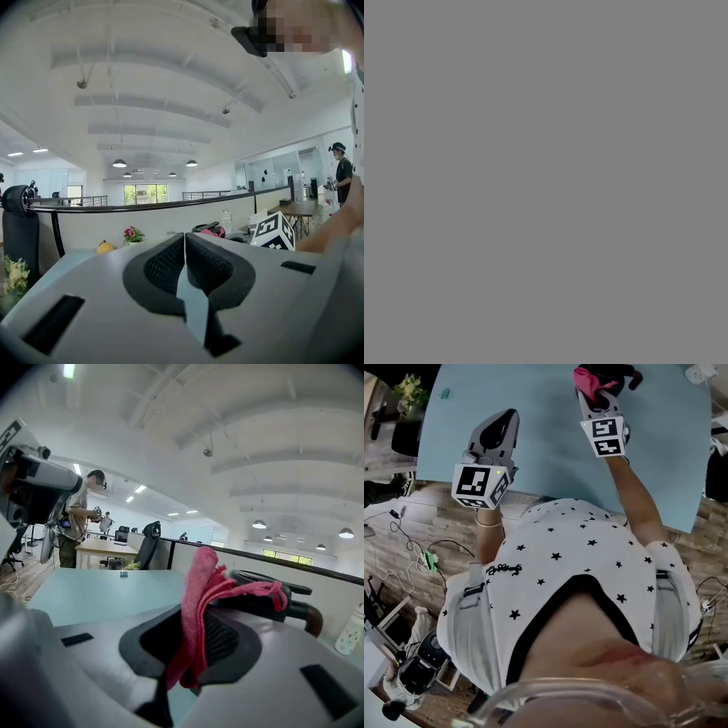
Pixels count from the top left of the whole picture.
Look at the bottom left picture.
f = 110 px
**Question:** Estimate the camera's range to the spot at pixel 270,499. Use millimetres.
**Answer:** About 3237 millimetres.

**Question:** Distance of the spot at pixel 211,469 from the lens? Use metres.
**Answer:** Its depth is about 3.032 metres.

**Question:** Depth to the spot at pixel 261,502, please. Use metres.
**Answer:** Maybe 3.688 metres.

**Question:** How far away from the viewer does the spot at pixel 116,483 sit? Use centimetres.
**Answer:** 455.5 centimetres or so.

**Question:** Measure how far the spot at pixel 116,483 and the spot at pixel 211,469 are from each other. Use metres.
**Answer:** About 4.532 metres.

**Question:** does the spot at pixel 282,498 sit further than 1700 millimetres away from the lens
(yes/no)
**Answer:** Yes

